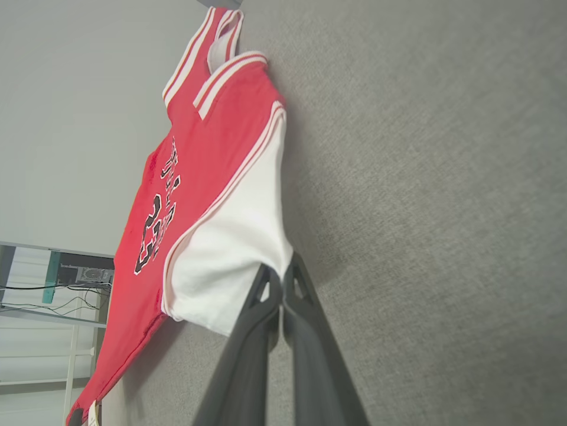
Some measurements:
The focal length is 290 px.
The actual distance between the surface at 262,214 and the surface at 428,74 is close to 8.9cm.
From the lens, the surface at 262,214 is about 13.5cm away.
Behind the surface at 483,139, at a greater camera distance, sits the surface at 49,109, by 53.2cm.
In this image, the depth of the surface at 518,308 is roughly 8.0cm.
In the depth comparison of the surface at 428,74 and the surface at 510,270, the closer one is the surface at 510,270.
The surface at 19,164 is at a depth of 71.3cm.
